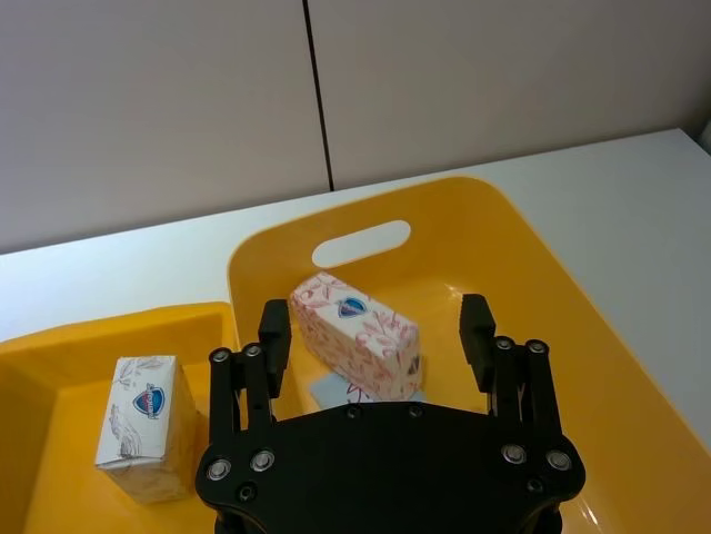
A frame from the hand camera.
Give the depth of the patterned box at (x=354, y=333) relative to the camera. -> 30.8 cm
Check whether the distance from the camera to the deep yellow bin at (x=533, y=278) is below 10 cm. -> nope
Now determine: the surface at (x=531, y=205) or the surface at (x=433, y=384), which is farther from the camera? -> the surface at (x=531, y=205)
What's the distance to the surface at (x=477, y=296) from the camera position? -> 17.1 cm
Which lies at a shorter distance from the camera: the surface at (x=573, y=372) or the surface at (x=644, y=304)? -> the surface at (x=573, y=372)
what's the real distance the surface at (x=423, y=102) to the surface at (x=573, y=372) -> 28.5 cm
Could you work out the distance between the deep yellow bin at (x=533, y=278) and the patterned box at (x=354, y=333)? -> 13.3 cm
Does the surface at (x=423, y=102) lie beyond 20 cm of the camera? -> yep
